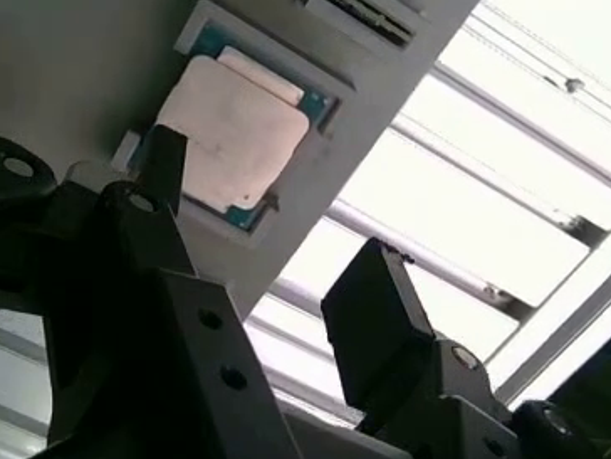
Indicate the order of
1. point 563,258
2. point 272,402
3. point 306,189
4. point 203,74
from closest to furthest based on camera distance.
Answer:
1. point 272,402
2. point 203,74
3. point 306,189
4. point 563,258

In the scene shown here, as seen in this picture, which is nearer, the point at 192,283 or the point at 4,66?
the point at 192,283

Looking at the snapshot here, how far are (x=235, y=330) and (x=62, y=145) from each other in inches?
6.28

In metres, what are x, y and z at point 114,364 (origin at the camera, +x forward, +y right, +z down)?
(0.087, -0.026, 0.018)

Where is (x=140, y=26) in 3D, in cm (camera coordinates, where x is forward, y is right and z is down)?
(20.6, -5.2, -6.4)

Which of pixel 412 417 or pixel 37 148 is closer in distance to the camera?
pixel 412 417

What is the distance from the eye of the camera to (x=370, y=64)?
0.218 meters

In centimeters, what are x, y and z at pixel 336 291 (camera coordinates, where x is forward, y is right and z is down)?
(15.4, 0.7, 1.4)

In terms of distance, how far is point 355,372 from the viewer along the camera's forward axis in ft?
0.439

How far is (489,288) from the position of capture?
0.272m

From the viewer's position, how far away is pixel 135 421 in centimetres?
7.6

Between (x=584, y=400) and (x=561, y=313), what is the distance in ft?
3.987

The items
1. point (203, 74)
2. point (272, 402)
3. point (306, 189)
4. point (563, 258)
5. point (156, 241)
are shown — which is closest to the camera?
point (272, 402)

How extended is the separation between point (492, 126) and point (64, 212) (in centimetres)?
17.3

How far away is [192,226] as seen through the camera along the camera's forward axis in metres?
0.239

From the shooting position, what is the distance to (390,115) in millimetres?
227

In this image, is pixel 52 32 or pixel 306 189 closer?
pixel 52 32

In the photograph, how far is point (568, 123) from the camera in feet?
0.798

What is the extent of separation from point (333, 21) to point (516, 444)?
12.8cm

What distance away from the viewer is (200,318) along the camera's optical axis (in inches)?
3.33

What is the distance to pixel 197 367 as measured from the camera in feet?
0.245
